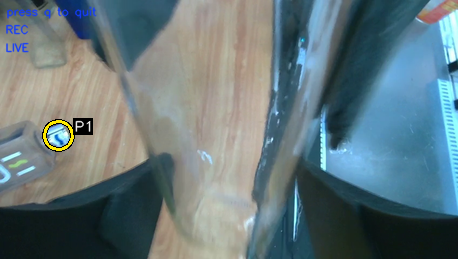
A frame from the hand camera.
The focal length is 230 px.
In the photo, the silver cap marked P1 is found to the left of the gripper.
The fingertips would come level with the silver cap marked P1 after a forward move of 0.106 m.
